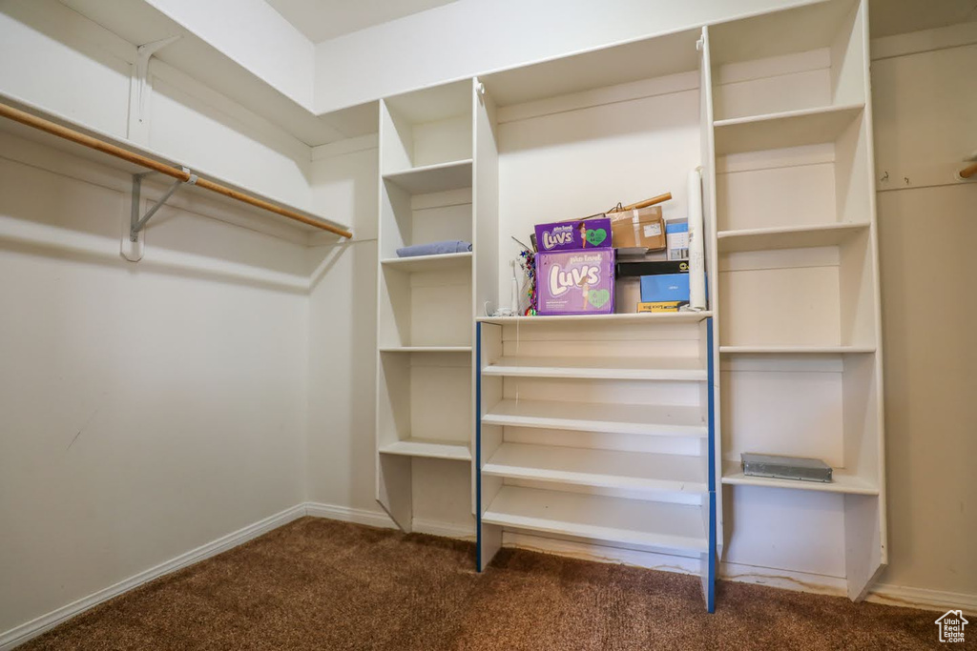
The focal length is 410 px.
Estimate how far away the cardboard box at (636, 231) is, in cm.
174.3
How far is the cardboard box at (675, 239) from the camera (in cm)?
167.3
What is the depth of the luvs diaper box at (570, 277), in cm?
170.2
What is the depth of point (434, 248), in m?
1.906
